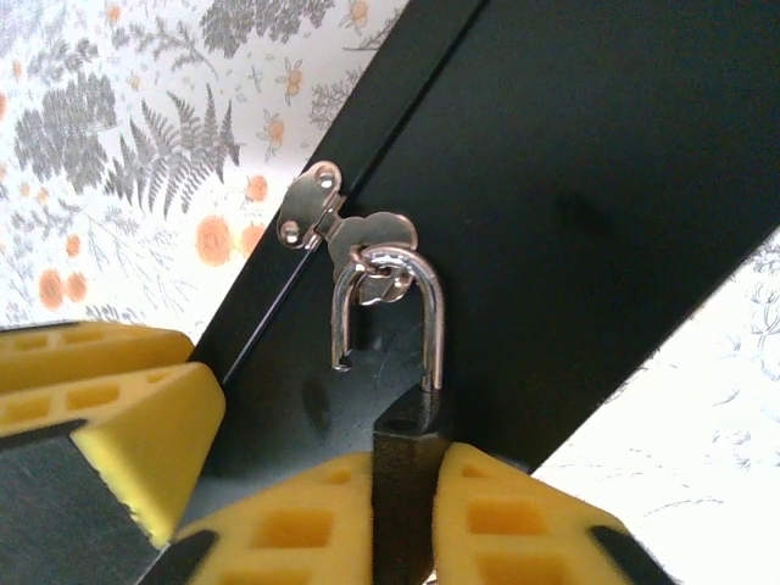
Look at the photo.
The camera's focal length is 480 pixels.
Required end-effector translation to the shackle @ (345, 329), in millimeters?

left 12, up 18, forward 26

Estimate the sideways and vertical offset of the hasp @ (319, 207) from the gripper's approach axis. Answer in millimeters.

left 18, up 42

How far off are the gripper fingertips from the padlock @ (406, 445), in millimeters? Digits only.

22

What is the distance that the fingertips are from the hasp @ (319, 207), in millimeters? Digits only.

62

